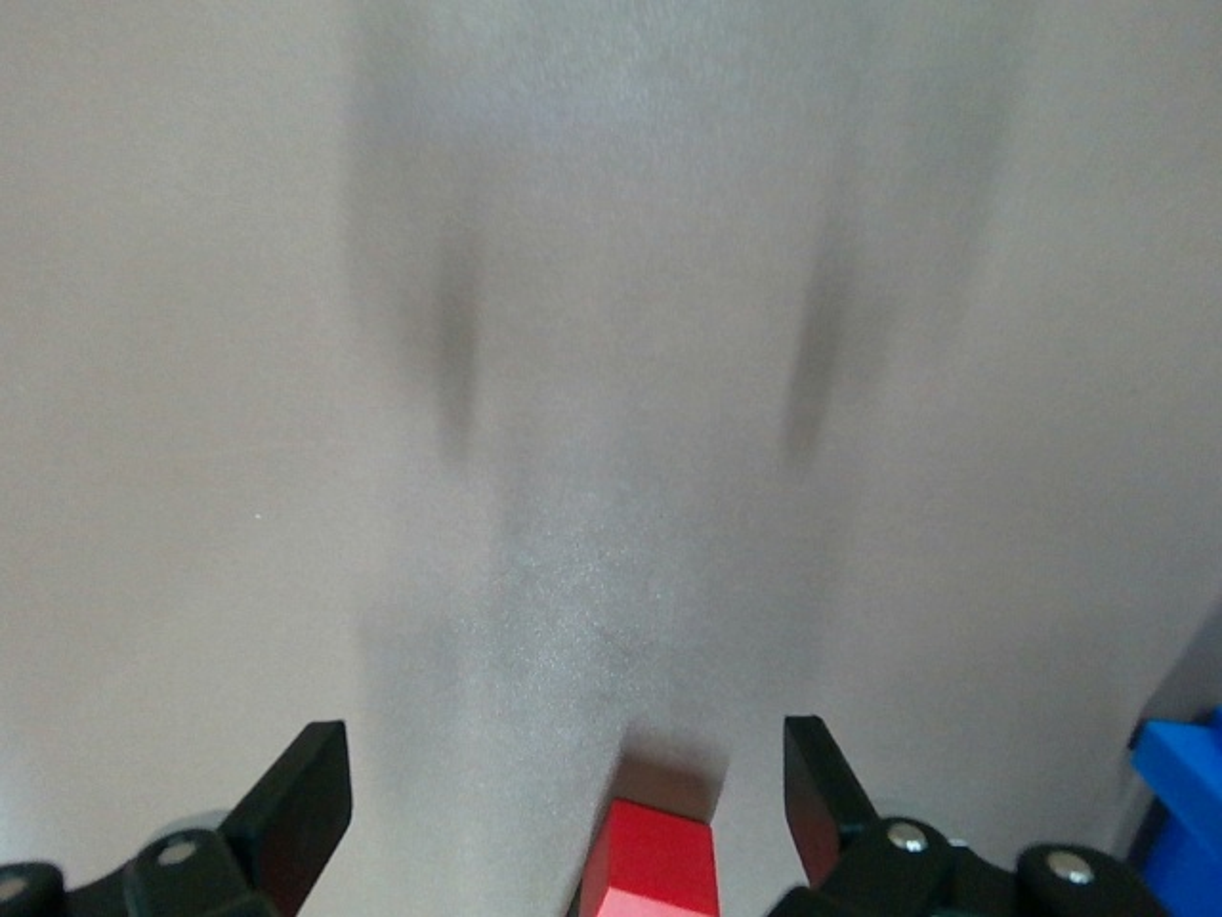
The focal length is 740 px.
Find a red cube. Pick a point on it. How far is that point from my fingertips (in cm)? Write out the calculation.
Where the fingertips would meet: at (566, 730), depth ≈ 16.4 cm
Red cube: at (652, 868), depth ≈ 22.4 cm
Ahead = object depth − fingertip depth = 22.4 − 16.4 = 6.0 cm
Right of the fingertips ≈ 2.2 cm
Down from the fingertips ≈ 6.5 cm
Distance = √(ahead² + right² + down²) = √(6.0² + 2.2² + 6.5²) = 9.1 cm
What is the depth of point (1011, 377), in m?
0.20
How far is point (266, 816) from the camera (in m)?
0.11
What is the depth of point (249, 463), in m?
0.21
